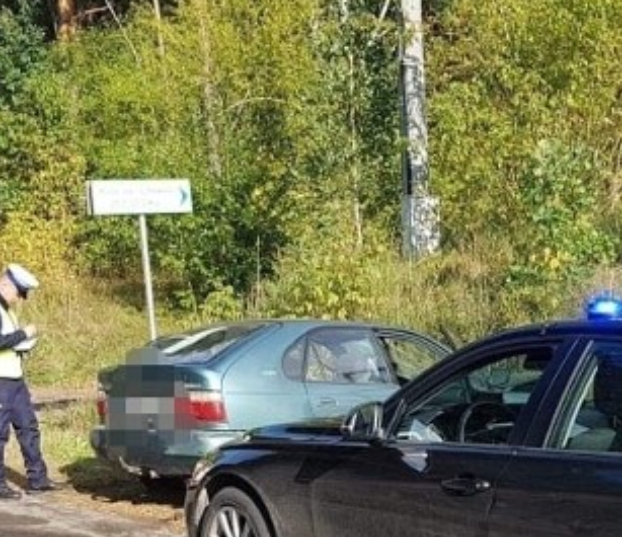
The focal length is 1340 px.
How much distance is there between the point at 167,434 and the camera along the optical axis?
942 cm

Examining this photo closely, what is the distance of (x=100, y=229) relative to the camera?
90.9 ft

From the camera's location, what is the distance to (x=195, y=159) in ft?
81.2

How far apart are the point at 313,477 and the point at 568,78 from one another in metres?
11.6

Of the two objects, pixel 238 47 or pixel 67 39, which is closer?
pixel 238 47

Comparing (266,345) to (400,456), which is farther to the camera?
(266,345)

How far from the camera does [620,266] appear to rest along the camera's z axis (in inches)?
594

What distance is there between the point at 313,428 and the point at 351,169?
43.2 ft

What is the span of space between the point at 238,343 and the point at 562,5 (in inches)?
348

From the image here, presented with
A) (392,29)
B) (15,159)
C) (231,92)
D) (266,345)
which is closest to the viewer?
(266,345)

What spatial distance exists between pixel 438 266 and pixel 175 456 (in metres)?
7.88

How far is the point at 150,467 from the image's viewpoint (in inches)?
376

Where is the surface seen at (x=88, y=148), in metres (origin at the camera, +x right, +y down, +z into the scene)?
(-5.33, -2.86, 32.89)

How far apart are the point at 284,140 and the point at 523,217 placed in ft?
21.2

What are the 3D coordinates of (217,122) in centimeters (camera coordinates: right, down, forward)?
(-171, -269, 2515)

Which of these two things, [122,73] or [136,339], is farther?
[122,73]

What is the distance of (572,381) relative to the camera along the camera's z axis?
5.11 meters

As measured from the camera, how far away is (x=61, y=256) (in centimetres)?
2921

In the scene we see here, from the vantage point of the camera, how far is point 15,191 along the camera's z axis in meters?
32.3

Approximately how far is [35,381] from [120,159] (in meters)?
10.3

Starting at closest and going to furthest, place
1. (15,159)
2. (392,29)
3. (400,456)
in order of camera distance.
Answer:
(400,456)
(392,29)
(15,159)

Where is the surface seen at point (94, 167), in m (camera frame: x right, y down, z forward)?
(-5.06, -2.36, 32.03)

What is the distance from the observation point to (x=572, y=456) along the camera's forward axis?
16.1ft
